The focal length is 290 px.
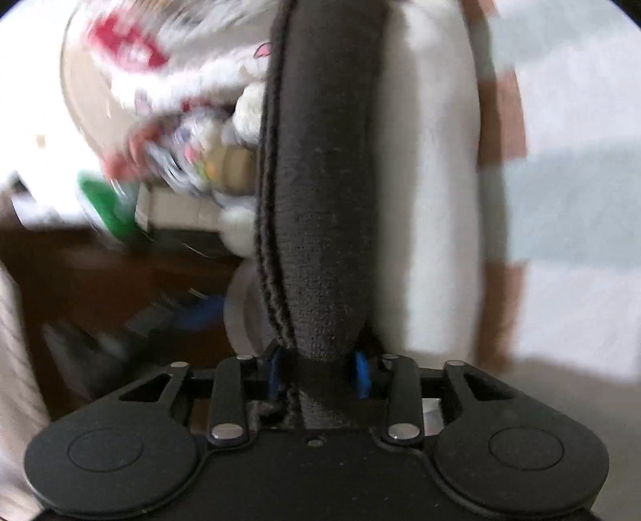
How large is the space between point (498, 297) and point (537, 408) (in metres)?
0.114

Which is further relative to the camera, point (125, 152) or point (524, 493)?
point (125, 152)

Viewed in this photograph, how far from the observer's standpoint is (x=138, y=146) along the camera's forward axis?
20.67 inches

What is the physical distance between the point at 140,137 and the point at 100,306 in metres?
0.360

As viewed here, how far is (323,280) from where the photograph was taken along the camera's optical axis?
0.121m

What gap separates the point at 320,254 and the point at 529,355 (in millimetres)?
123

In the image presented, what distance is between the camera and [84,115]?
73.4cm

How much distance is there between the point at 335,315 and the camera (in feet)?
0.400

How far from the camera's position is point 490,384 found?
2.89 inches

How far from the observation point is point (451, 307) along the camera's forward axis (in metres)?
0.133

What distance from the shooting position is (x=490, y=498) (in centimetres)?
3.3

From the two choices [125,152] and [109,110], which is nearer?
[125,152]

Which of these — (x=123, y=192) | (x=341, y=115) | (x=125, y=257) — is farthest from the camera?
(x=123, y=192)

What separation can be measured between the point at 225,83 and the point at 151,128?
7.31 inches

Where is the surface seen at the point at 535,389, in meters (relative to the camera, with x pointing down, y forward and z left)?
(0.056, 0.116, -0.114)

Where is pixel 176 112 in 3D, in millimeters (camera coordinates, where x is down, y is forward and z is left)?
(-397, 566, 325)

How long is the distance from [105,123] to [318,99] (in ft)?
3.715

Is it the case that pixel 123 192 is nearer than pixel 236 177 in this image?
No

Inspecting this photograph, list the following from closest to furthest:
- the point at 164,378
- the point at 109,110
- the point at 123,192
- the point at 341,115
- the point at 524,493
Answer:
the point at 524,493, the point at 164,378, the point at 341,115, the point at 123,192, the point at 109,110

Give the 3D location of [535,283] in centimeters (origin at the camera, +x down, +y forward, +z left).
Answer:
(0.1, 13.1, -12.0)

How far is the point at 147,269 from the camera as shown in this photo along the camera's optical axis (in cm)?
48.7

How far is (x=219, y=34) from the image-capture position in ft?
1.217

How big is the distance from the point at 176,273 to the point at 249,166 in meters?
0.240
